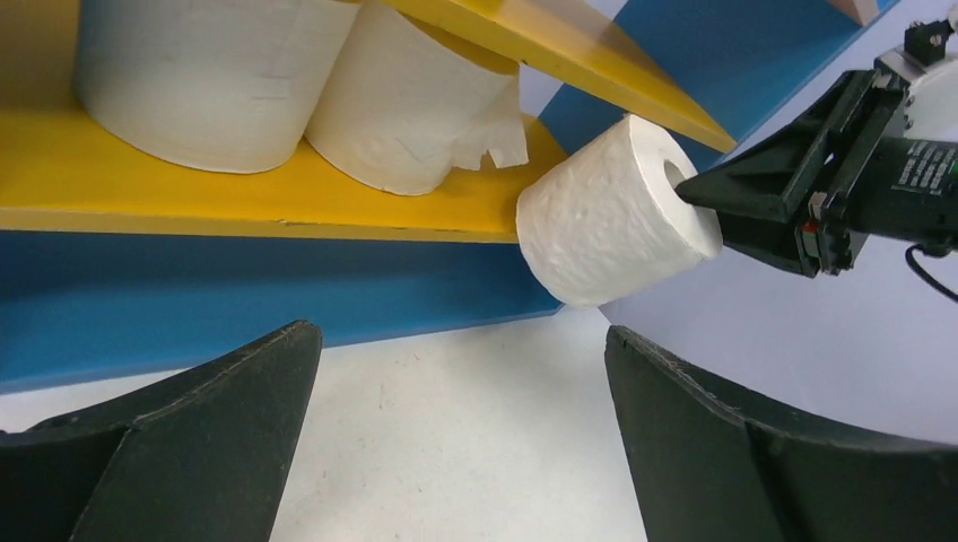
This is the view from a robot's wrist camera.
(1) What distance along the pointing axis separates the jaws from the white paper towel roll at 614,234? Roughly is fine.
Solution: 0.13 metres
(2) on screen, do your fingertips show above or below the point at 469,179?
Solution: below
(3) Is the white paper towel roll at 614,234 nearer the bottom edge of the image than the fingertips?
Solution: no
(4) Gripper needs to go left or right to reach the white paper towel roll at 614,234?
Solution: right
